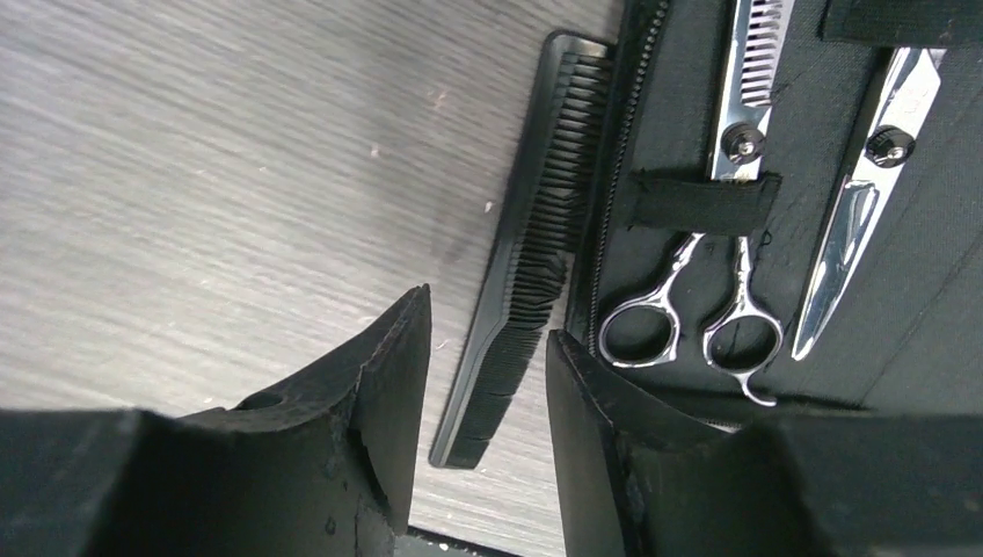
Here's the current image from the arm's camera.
Is the slim silver blade @ (902, 89) less than 10 inches away from the gripper tips or not? Reply YES or NO.
Answer:
YES
How far ahead along the tool axis is the scissors @ (759, 22) from the TCP (inches)?
Answer:
Around 1.1 inches forward.
Would the gripper still be short of the long thin black comb after advancing 0.38 inches in the direction it points? Reply YES or NO.
Answer:
YES
Determine the left-right offset of the long thin black comb from the fingertips. Report lengths in inches.
Answer:
It comes to 0.7 inches right.
